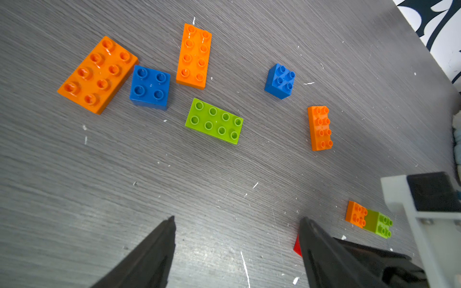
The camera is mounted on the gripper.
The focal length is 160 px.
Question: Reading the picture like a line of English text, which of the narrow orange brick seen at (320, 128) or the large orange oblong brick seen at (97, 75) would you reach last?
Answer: The narrow orange brick

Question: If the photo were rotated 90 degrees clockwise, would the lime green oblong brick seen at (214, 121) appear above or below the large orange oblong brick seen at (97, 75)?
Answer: Below

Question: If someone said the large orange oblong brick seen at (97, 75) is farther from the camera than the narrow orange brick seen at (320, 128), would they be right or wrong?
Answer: Wrong

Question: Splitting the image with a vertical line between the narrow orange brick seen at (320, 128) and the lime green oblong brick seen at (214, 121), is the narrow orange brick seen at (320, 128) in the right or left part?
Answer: Right

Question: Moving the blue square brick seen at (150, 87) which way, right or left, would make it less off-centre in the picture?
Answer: Right

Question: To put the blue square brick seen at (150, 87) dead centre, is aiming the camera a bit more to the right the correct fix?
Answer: No

